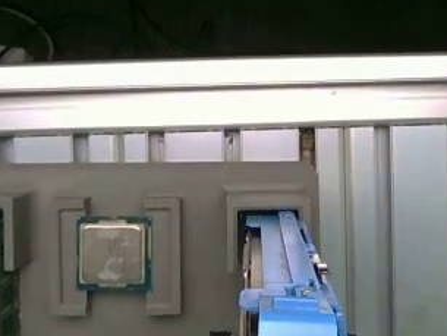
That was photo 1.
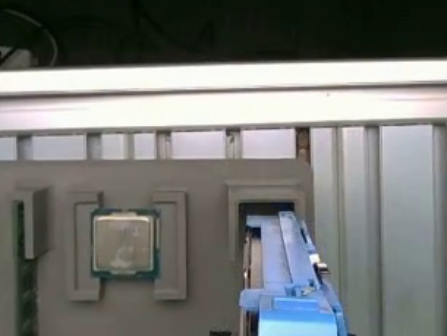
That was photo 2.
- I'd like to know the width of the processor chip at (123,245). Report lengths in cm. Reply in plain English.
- It measures about 3.4 cm.
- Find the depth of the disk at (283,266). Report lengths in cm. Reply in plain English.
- 17.5 cm or so.
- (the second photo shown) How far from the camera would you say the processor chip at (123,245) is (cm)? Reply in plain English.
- Depth: 31.4 cm.
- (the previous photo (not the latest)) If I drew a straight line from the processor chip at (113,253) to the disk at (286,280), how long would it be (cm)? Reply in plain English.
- About 15.0 cm, straight-line.
